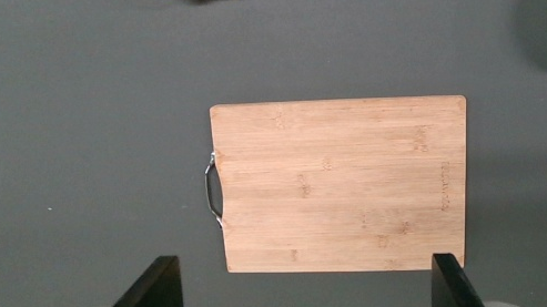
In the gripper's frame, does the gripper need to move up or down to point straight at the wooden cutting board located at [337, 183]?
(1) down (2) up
1
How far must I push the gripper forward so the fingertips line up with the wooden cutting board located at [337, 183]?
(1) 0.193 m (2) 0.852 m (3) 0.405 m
3
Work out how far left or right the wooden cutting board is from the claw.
Right by 0.013 m.
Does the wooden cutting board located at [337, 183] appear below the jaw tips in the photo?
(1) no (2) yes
1
